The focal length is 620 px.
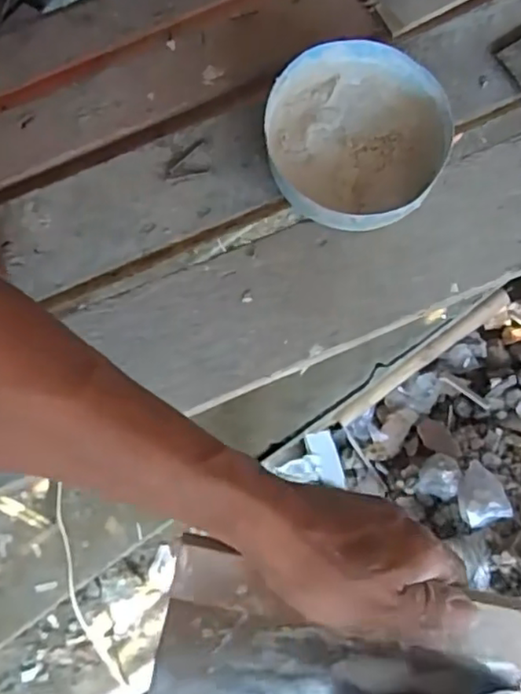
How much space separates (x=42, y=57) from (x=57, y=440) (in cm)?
47.1

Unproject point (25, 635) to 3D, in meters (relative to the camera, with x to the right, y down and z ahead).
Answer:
(-0.882, 1.074, 2.517)

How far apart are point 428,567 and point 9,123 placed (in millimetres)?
523

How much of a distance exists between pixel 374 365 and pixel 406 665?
6.937 feet

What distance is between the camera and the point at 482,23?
0.581 m

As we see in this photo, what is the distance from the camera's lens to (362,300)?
0.539m

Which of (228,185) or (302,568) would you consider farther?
(228,185)

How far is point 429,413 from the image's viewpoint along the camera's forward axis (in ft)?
8.065

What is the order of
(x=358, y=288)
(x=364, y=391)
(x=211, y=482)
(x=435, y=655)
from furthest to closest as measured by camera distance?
(x=364, y=391) → (x=358, y=288) → (x=435, y=655) → (x=211, y=482)

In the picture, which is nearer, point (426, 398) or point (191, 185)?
point (191, 185)

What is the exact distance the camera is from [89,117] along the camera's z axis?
1.917 ft

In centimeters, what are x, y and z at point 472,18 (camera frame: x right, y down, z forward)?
(21.3, -33.0, 58.3)

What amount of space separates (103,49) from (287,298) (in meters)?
0.318

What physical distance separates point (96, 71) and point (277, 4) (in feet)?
0.641

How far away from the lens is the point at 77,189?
568 mm

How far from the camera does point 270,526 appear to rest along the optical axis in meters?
0.292

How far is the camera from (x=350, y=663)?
0.352 meters

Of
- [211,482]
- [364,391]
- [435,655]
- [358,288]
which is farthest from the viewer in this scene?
[364,391]

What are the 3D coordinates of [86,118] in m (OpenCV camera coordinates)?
(-0.167, -0.221, 0.584)

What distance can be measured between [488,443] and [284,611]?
2176 millimetres

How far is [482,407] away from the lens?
2435mm

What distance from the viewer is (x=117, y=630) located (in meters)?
2.517

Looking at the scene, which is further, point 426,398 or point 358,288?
point 426,398
